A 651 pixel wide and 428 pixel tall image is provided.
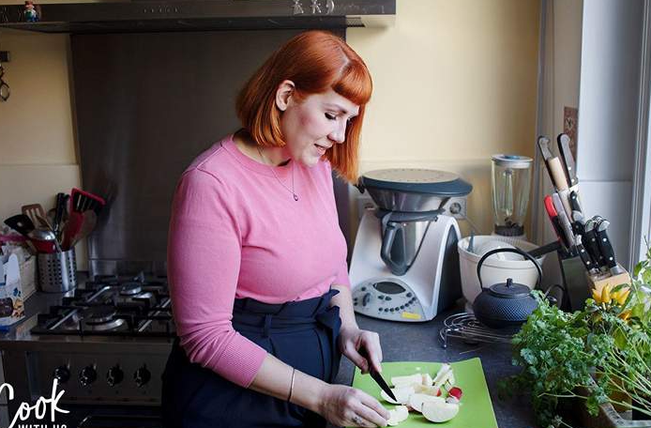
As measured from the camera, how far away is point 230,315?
1348mm

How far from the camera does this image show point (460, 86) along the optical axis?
7.28 ft

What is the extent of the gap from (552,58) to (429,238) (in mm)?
619

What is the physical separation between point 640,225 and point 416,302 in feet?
1.86

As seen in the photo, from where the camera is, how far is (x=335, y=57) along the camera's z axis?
1.36m

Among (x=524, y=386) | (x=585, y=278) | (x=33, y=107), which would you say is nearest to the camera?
(x=524, y=386)

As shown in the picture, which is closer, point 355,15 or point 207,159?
point 207,159

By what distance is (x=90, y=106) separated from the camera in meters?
2.35

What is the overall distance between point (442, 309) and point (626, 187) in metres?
0.55

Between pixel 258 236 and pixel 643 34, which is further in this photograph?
pixel 643 34

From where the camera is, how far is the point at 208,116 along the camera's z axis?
91.9 inches

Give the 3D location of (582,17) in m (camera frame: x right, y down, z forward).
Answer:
(0.61, -0.47, 1.77)

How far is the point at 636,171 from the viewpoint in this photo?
176cm

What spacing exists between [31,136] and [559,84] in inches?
64.0

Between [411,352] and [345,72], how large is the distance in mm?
681

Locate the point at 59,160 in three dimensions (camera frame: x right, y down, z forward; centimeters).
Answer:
(-86, -17, 242)

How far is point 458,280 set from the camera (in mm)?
2024

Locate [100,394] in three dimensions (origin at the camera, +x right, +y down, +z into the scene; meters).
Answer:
(-0.58, 0.47, 1.93)

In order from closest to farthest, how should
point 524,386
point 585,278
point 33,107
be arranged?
point 524,386 → point 585,278 → point 33,107

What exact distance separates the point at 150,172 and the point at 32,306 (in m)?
0.54

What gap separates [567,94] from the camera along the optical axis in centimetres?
192

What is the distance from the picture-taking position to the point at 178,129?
2.35m
